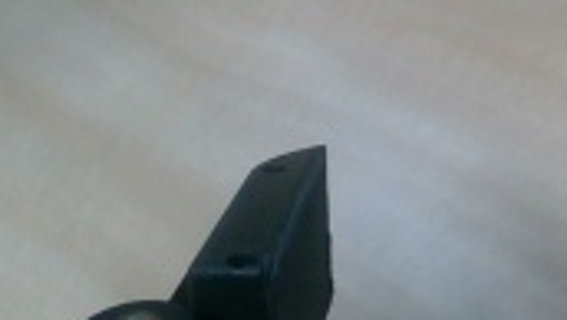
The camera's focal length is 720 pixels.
distance camera the spot at (476, 84)
(a) 0.327 m (b) 0.174 m
(b)
distance camera the spot at (235, 255)
(a) 0.318 m (b) 0.156 m (c) 0.651 m (d) 0.076 m
(d)
distance camera the spot at (397, 21)
(a) 0.343 m (b) 0.188 m
(b)
